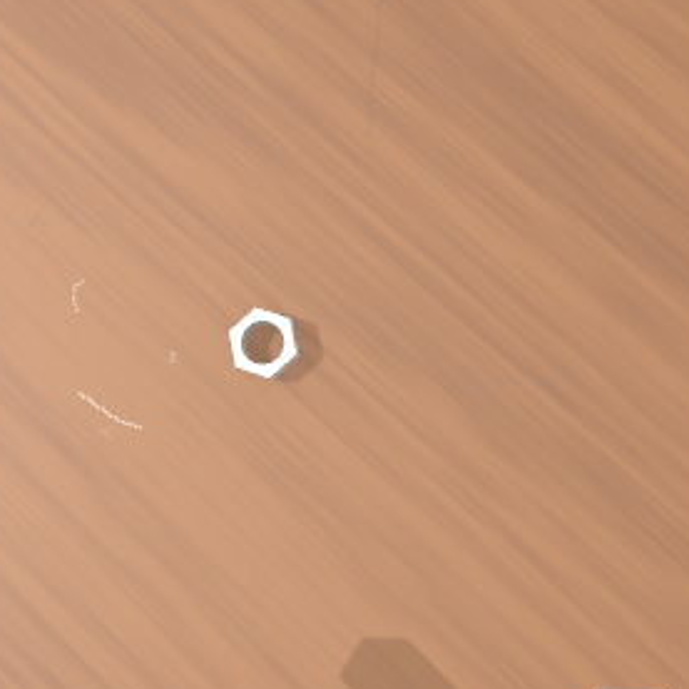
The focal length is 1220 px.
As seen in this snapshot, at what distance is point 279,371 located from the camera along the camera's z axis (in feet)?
0.62

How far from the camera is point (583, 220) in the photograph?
192 mm

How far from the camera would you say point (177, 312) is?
0.20 meters

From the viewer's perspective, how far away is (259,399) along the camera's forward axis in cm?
19.3

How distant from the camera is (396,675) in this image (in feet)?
0.61

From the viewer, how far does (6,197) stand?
198 mm

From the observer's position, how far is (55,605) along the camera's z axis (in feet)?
0.63

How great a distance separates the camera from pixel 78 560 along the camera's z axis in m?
0.19

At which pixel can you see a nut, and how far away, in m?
[247,329], 0.190 m
